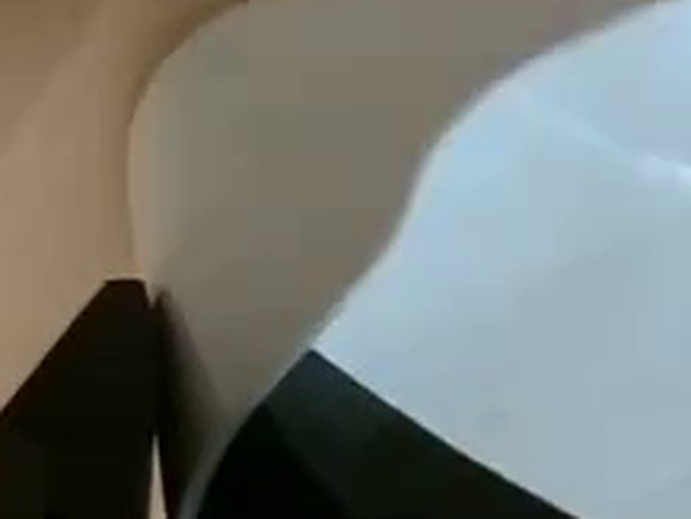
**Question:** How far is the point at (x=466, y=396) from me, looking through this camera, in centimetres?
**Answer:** Around 17.5 centimetres.

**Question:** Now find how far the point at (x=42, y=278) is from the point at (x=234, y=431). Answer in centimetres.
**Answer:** My estimate is 9.5 centimetres.

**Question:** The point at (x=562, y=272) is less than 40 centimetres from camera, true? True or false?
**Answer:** true

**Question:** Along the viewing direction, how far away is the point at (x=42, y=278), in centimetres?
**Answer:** I'd estimate 16.7 centimetres.

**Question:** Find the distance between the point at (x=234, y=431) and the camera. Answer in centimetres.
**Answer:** About 8.1 centimetres from the camera.

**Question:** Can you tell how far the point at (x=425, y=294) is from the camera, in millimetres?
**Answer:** Around 161 millimetres.

